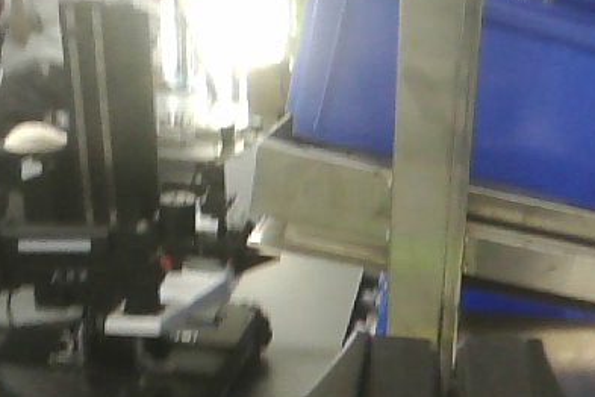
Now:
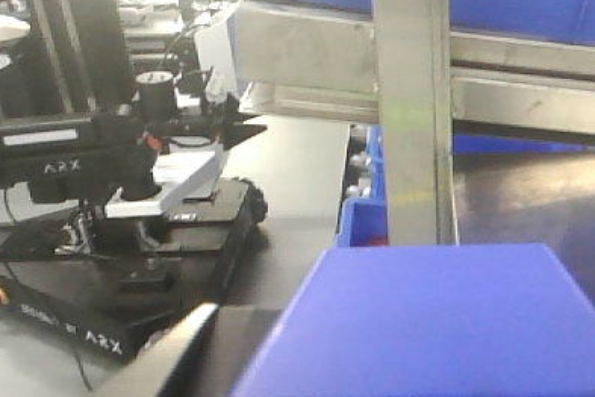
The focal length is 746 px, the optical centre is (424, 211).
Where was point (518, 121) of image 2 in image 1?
[531, 284]
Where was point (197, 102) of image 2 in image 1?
[215, 227]
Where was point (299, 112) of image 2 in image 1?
[308, 250]
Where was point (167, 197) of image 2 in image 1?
[170, 317]
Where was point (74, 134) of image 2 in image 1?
[88, 245]
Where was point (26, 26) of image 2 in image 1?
[64, 140]
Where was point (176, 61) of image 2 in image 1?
[203, 185]
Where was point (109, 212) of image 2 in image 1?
[109, 328]
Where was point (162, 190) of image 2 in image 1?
[167, 309]
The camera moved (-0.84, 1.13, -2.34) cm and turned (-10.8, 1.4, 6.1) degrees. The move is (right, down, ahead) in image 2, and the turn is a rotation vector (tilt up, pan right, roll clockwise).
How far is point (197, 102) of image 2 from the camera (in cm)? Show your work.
In image 1: (215, 227)
Lens distortion: small
Without the rotation = (215, 227) rotated by (10.8, -1.4, -6.1) degrees = (188, 109)
Disparity in x = 188 - 197 = -9 px, too small to triangulate
Estimated depth ≈ 122.6 cm
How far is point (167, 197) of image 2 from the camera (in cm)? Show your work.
In image 1: (170, 317)
Lens distortion: small
Without the rotation = (170, 317) rotated by (10.8, -1.4, -6.1) degrees = (158, 203)
Disparity in x = 158 - 167 = -9 px, too small to triangulate
Estimated depth ≈ 130.1 cm
